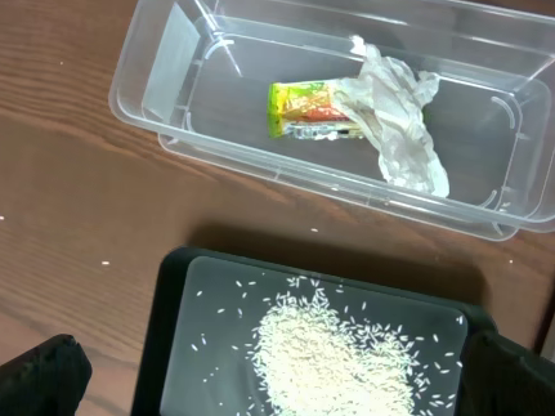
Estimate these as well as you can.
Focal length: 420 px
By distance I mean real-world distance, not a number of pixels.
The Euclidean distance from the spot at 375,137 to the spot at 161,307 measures 23 centimetres.
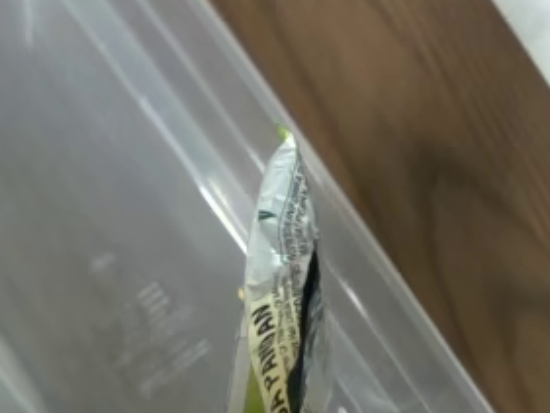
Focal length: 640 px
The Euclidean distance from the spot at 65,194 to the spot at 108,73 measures 6 centimetres.
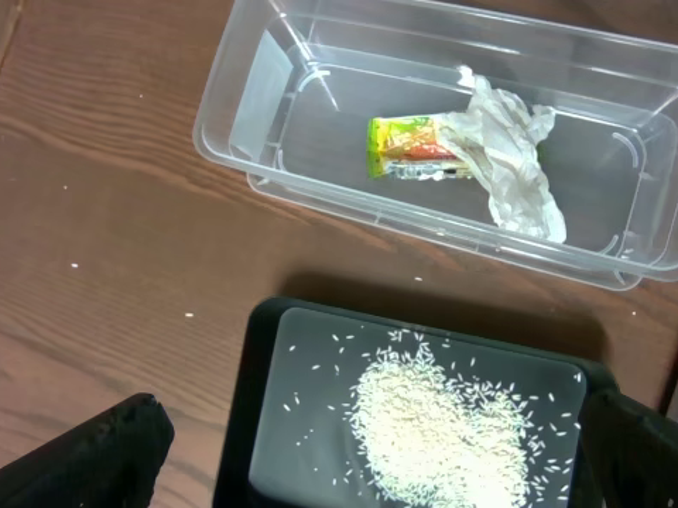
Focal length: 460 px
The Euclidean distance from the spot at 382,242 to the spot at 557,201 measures 14 centimetres.
